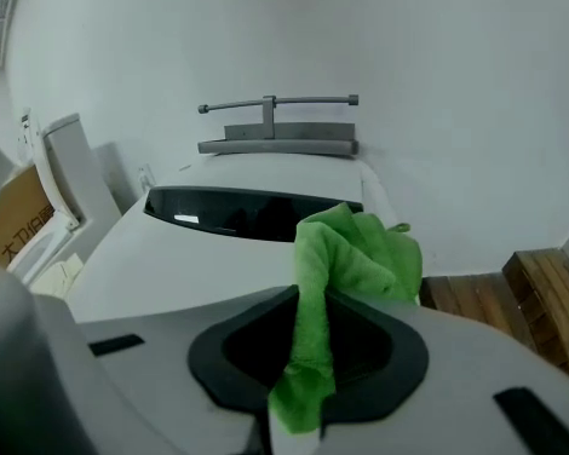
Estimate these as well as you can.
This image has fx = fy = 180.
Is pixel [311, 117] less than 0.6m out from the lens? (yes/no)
yes

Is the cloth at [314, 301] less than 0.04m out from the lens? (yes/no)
no

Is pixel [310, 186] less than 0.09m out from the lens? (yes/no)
no

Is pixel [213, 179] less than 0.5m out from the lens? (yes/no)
yes

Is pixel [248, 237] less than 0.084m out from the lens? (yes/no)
no

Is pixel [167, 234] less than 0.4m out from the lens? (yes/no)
yes

